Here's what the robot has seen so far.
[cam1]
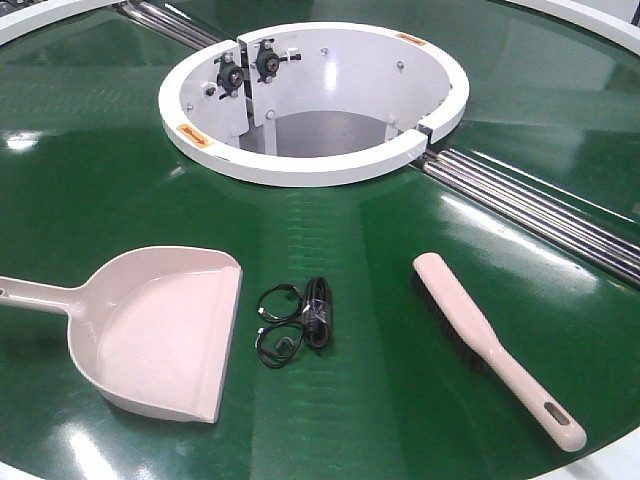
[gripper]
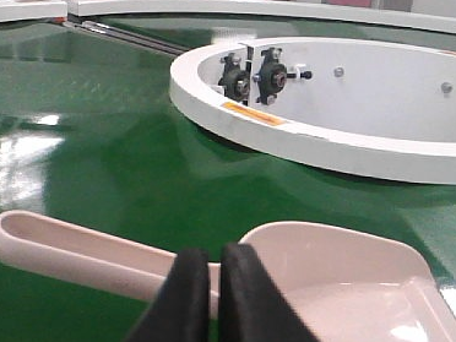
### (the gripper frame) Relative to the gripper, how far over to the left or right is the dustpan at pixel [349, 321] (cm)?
9.4 cm to the right

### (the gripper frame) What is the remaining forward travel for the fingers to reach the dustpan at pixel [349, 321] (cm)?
21.8 cm

